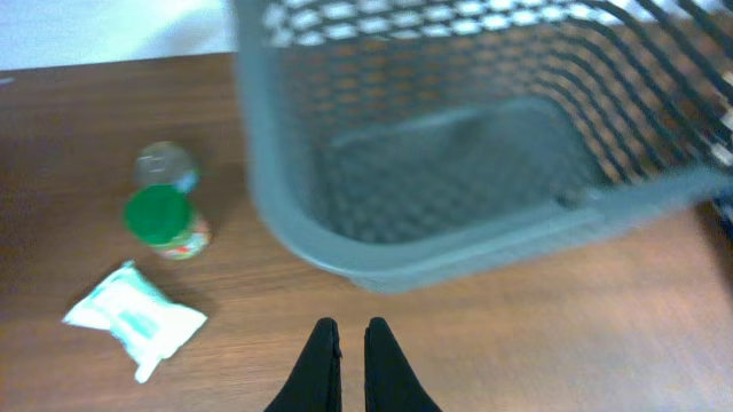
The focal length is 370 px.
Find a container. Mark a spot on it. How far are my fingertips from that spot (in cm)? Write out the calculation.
Where the fingertips would meet: at (364, 337), depth ≈ 9.5 cm
Container: at (164, 221), depth ≈ 40.7 cm
Forward = object depth - fingertip depth = 40.7 - 9.5 = 31.2 cm
Right of the fingertips ≈ -22.3 cm
Down from the fingertips ≈ -1.7 cm
Total distance = sqrt(forward^2 + right^2 + down^2) = sqrt(31.2^2 + (-22.3)^2 + (-1.7)^2) = 38.4 cm
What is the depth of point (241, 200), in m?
0.51
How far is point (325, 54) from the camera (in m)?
0.39
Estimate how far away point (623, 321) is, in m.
0.44
